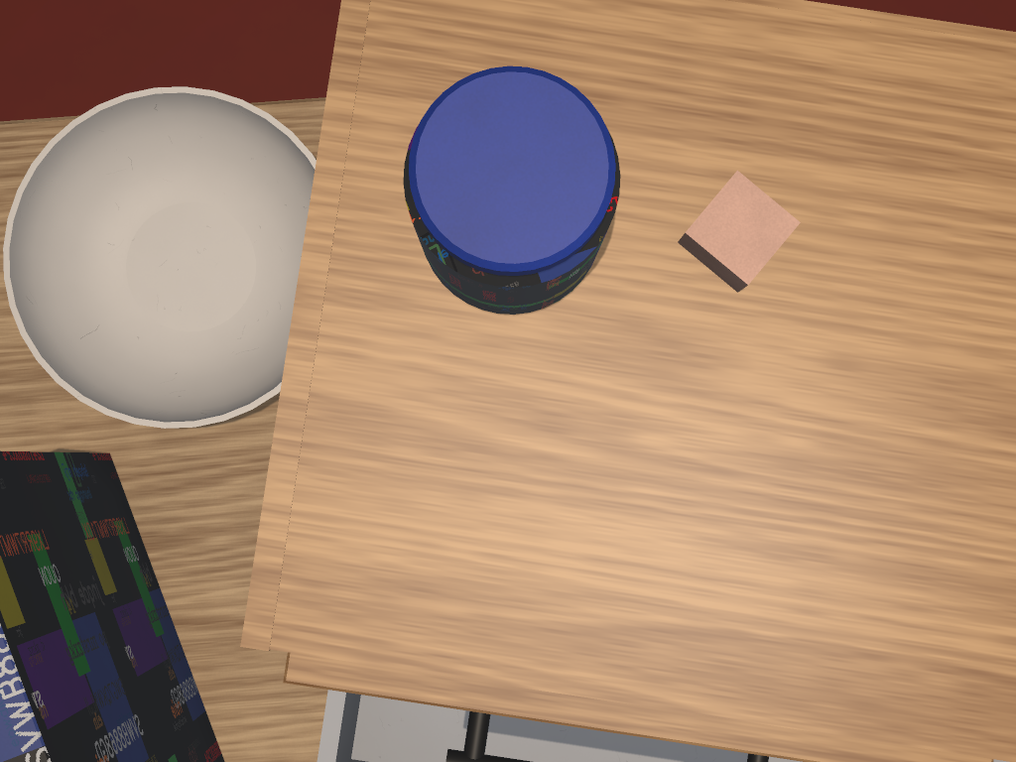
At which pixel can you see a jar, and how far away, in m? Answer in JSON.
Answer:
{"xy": [511, 188], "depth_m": 0.490}

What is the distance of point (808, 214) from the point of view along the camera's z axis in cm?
61.2

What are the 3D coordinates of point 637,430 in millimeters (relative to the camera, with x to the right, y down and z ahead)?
(43, 16, 609)

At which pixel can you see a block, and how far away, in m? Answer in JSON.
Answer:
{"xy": [738, 232], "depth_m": 0.585}

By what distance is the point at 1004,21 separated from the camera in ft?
5.893

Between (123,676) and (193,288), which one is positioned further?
(193,288)

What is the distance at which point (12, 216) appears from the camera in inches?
34.45

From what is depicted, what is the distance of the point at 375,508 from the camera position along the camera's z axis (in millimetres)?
608

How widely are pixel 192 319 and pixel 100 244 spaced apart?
0.060 meters

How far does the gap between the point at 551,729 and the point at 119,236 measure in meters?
0.329

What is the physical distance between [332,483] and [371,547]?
0.025 metres

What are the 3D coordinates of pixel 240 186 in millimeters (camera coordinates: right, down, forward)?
(-135, -99, 919)

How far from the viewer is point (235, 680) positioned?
91.5cm

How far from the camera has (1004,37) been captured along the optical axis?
615 mm

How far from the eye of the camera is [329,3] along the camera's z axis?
1.796 m

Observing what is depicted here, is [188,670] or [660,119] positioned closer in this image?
[660,119]

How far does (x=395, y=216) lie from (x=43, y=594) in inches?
8.58

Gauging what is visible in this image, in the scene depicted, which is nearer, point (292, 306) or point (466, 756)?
point (466, 756)

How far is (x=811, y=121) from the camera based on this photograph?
61.3cm
